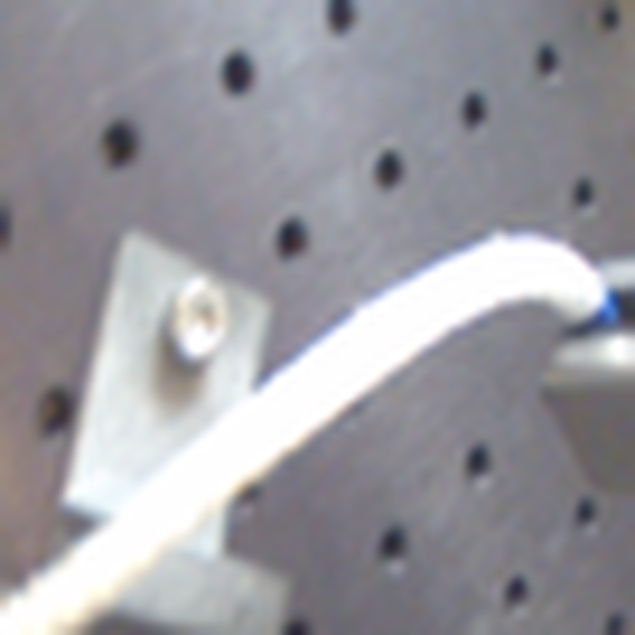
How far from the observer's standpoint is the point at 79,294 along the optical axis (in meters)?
0.155

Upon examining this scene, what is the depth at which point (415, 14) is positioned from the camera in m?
0.193

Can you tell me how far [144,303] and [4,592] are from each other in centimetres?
4.1

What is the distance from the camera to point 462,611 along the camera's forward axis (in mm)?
196

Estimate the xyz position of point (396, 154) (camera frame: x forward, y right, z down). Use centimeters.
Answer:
(19.0, 1.5, -2.4)

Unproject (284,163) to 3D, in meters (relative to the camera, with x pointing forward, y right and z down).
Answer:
(0.176, -0.006, -0.021)

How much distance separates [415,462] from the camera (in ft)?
0.624

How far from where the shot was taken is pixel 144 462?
0.157 metres

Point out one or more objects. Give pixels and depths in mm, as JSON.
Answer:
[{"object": "bracket", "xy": [182, 396], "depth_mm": 161}]

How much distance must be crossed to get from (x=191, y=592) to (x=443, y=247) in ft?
0.277

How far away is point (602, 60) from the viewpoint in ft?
0.731

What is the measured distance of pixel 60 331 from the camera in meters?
0.153

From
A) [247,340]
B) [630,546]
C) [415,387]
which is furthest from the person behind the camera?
[630,546]

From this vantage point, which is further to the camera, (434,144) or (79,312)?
(434,144)

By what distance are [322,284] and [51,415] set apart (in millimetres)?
52

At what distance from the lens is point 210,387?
16.3 centimetres

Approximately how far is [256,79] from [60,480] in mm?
63

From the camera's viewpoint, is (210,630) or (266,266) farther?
(266,266)
